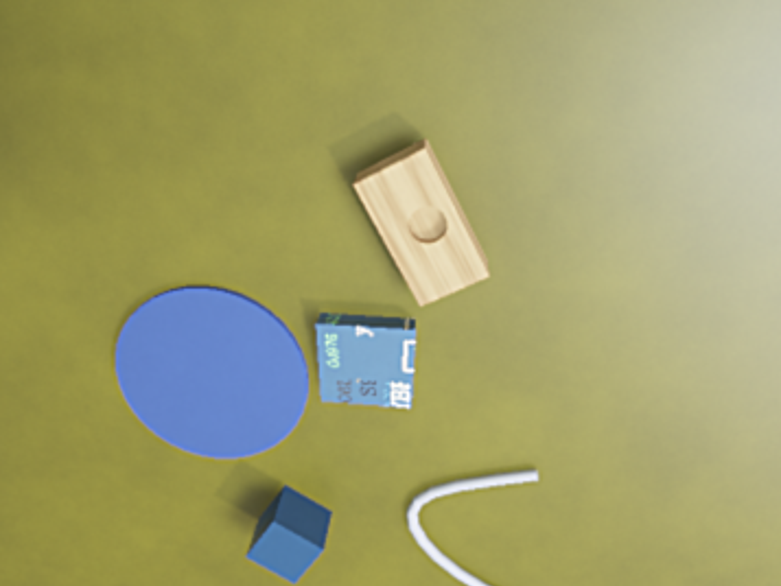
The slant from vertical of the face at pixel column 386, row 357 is 76 degrees.
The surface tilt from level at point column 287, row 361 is 1 degree.
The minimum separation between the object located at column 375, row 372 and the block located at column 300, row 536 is 6.2cm.
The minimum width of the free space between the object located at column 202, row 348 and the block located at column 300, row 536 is 2.7cm.
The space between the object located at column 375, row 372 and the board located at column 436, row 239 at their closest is 1.6cm.
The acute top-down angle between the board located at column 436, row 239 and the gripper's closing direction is 59 degrees.
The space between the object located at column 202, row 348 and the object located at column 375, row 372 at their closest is 0.7cm.
